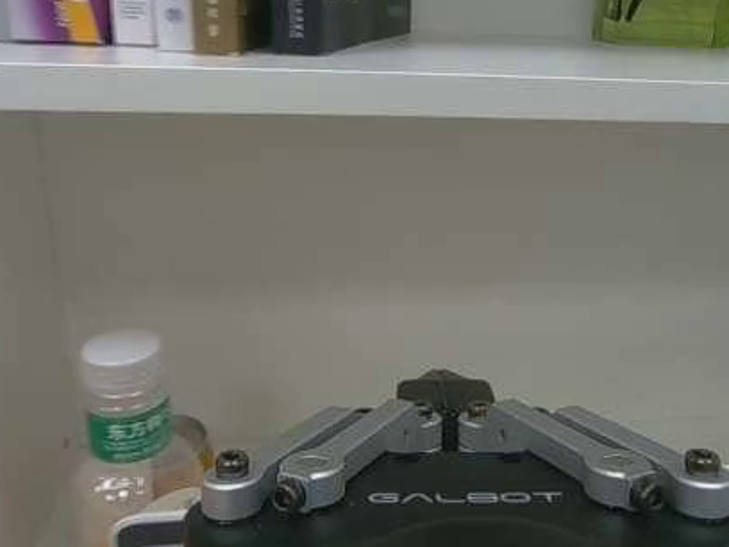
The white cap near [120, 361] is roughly 3.5cm across.
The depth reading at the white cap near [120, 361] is 32.4cm.
